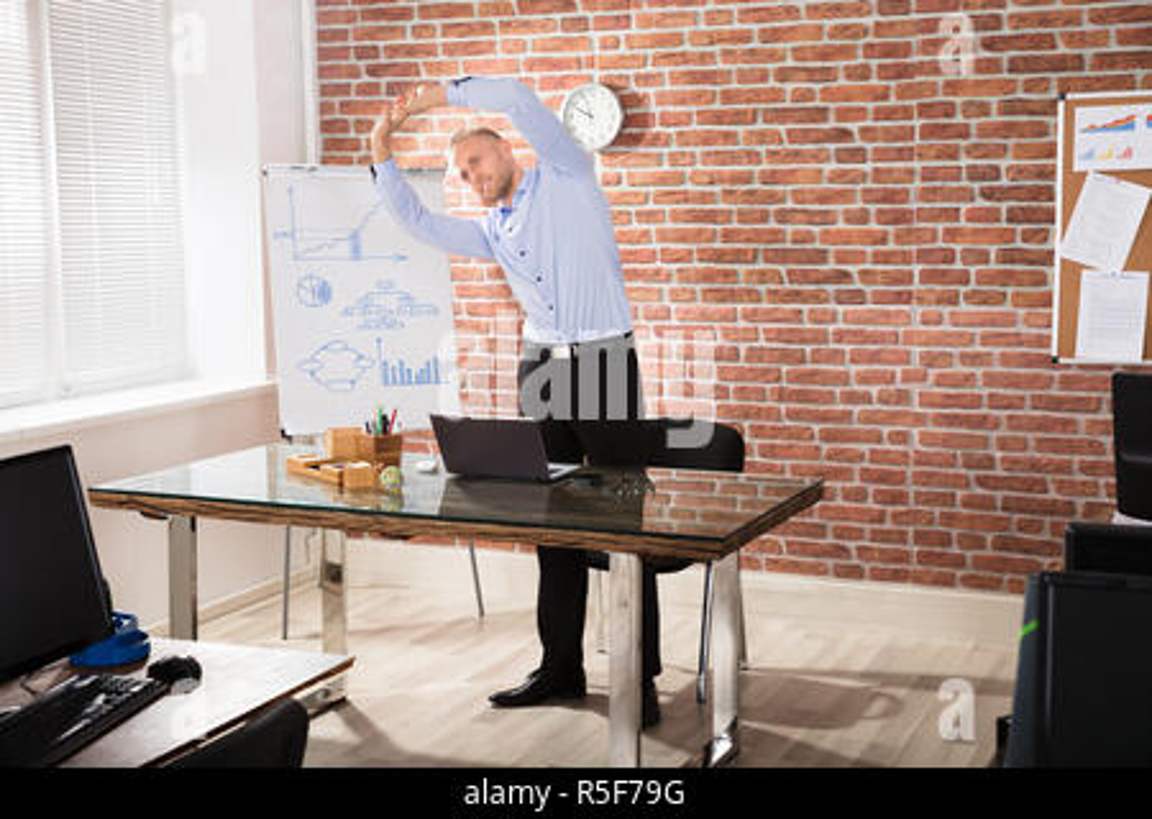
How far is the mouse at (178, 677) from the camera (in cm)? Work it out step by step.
Edges: (146, 673), (203, 673)
True size: about 9.5 cm
Size in the image = 203 - 146 = 57 px
Focal length: about 1400 px
Distance = focal length * true size / size in the image = 1400 * 9.5 / 57 = 233.3 cm
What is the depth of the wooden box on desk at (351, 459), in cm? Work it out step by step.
Edges: (286, 468), (402, 436)
True size: about 32.0 cm
Size in the image = sqrt((402 - 286)^2 + (468 - 436)^2) = 120 px
Distance = focal length * true size / size in the image = 1400 * 32.0 / 120 = 373.3 cm
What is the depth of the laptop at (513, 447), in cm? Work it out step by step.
Edges: (440, 457), (579, 465)
True size: about 34.9 cm
Size in the image = sqrt((579 - 440)^2 + (465 - 457)^2) = 139 px
Distance = focal length * true size / size in the image = 1400 * 34.9 / 139 = 351.5 cm
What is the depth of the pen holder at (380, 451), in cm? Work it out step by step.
Edges: (357, 449), (402, 449)
True size: about 12.1 cm
Size in the image = 402 - 357 = 45 px
Distance = focal length * true size / size in the image = 1400 * 12.1 / 45 = 376.4 cm
